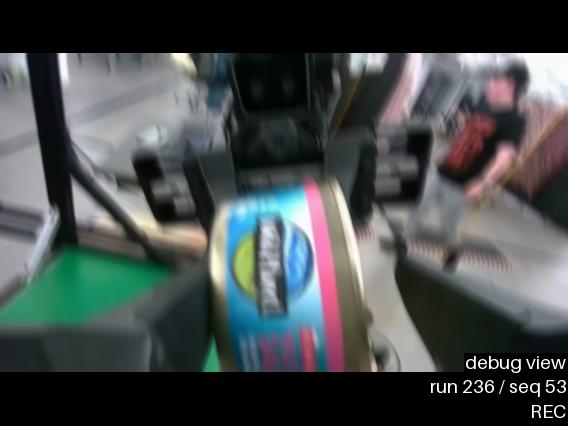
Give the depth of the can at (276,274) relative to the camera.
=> About 0.086 meters.
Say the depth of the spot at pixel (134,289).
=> About 0.640 meters.
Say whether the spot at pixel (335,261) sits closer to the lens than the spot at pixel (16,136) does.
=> Yep.
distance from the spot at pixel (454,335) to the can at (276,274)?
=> About 0.051 meters.
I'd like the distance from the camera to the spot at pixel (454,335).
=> About 0.076 meters.
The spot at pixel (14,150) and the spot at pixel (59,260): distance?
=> About 2.430 meters.
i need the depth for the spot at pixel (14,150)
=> About 2.289 meters.
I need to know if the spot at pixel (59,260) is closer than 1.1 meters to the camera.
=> Yep.
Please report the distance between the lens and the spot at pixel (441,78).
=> About 4.511 meters.
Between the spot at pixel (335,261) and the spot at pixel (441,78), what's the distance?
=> About 5.490 meters.
